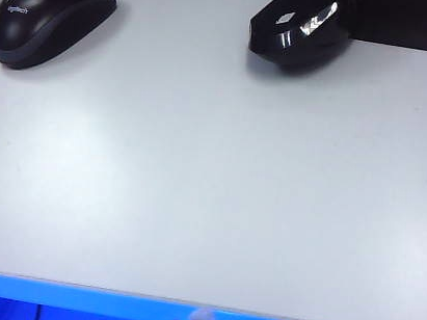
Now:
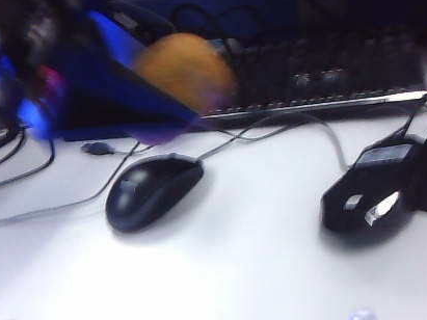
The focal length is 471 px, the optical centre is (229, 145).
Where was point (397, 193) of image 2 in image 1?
[336, 4]
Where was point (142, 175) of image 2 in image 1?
[37, 0]
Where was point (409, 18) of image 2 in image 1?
out of view
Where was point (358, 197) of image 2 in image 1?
[292, 15]
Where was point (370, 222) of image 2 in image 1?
[303, 39]
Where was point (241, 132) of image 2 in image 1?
out of view
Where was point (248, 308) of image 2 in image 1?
[162, 138]
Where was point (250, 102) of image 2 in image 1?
out of view
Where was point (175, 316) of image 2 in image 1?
[75, 150]
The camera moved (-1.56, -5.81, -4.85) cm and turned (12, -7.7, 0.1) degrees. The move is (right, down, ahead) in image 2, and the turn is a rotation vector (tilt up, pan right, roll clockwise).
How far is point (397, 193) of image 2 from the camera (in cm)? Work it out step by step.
Same point in image 1: (336, 4)
Lens distortion: small
Corrected for the turn = (336, 4) rotated by (-12, 7.7, -0.1) degrees = (399, 103)
Shift in y = 103 − 193 = -90 px
Pixels from centre = 103 − 145 = -42 px
Depth = (focal length × move down − pixels from centre × move ahead) ÷ shift = (471 × (-5.81) − (-42) × (-4.85)) ÷ (-90) = (-2736.51 − 203.7) ÷ (-90) = -2940.21 ÷ (-90) = 32.7 cm
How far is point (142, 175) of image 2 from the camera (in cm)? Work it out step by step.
Same point in image 1: (37, 0)
Lens distortion: small
Corrected for the turn = (37, 0) rotated by (-12, 7.7, -0.1) degrees = (113, 107)
Shift in y = 107 − 175 = -68 px
Pixels from centre = 107 − 145 = -38 px
Depth = (focal length × move down − pixels from centre × move ahead) ÷ shift = (471 × (-5.81) − (-38) × (-4.85)) ÷ (-68) = (-2736.51 − 184.3) ÷ (-68) = -2920.81 ÷ (-68) = 43.0 cm
